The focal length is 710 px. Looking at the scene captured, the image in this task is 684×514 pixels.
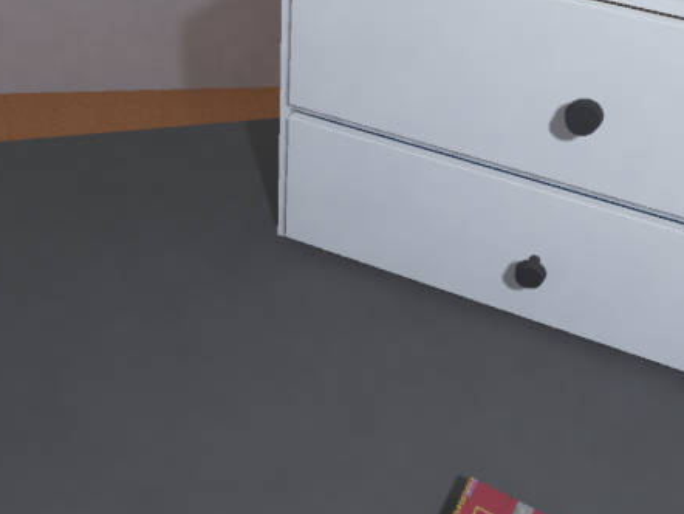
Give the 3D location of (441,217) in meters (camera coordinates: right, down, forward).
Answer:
(0.091, -0.036, 0.644)

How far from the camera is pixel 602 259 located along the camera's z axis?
1.978 ft

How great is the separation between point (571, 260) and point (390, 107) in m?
0.21

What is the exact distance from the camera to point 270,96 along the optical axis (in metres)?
2.40

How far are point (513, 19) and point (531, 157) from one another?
11.4 cm

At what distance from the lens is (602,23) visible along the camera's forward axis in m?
0.49

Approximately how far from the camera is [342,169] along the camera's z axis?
65.7 cm

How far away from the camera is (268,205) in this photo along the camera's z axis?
79.6 centimetres

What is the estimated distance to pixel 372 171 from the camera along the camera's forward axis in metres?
0.64

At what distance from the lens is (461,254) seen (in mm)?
661

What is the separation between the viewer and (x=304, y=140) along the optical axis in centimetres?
65.4

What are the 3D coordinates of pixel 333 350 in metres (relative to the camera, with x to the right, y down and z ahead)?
(-0.008, 0.085, 0.643)

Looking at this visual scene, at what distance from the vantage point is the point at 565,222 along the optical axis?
1.954 feet

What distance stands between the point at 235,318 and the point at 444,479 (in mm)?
242

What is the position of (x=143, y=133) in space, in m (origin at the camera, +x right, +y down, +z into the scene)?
(-0.249, -0.154, 0.886)
